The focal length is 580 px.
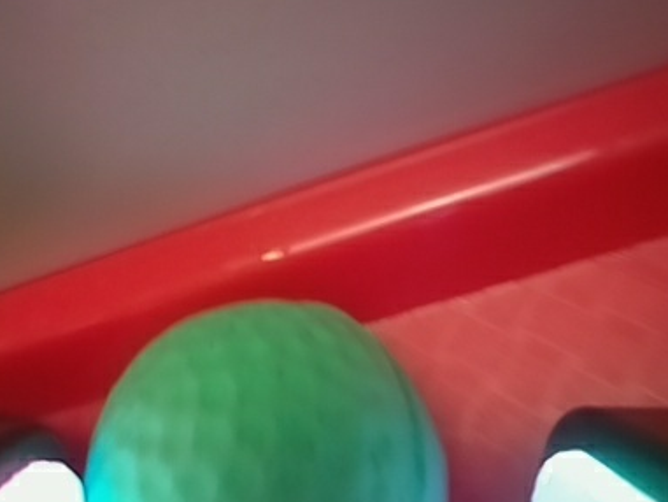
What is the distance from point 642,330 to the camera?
0.098 metres

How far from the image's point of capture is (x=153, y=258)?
0.315ft

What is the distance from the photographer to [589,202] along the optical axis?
0.306 ft

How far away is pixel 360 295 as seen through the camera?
0.327ft

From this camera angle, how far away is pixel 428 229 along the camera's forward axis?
3.61 inches

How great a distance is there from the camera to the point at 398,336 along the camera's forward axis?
104 mm

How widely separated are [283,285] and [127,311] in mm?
26

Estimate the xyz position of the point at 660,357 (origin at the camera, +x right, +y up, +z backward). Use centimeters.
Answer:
(5.3, -1.7, -9.6)

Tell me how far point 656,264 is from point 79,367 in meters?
0.101

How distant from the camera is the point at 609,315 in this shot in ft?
0.325

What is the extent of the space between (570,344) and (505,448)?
0.020 m

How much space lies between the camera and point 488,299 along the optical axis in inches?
4.05

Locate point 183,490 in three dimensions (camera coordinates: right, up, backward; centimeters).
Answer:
(-1.8, -2.8, -6.7)

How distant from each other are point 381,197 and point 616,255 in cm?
4.3

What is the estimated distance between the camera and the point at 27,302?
98 millimetres

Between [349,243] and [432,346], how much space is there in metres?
0.026

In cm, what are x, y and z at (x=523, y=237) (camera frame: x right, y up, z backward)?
(3.1, 0.2, -9.6)

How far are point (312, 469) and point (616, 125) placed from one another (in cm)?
6.7
